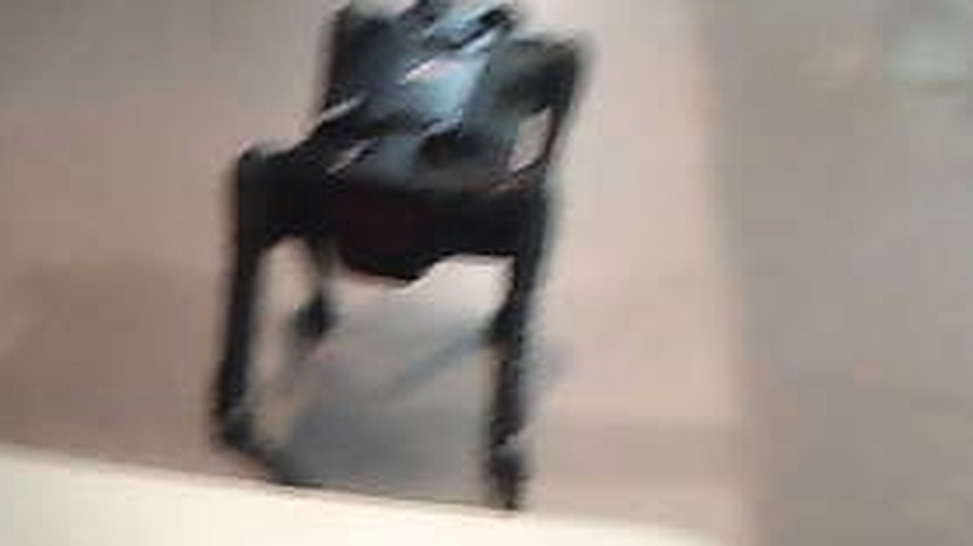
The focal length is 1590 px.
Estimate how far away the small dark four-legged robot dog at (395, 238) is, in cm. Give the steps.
True size ≈ 30.8 cm
Edge pixels: (232, 216), (541, 259)
Size in the image = √((541 - 232)² + (259 - 216)²) = 312 px
Depth = focal length × true size / size in the image = 1590 × 30.8 / 312 = 157.0 cm
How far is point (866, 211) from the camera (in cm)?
268.3
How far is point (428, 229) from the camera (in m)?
1.52
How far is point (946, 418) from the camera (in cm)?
209.2
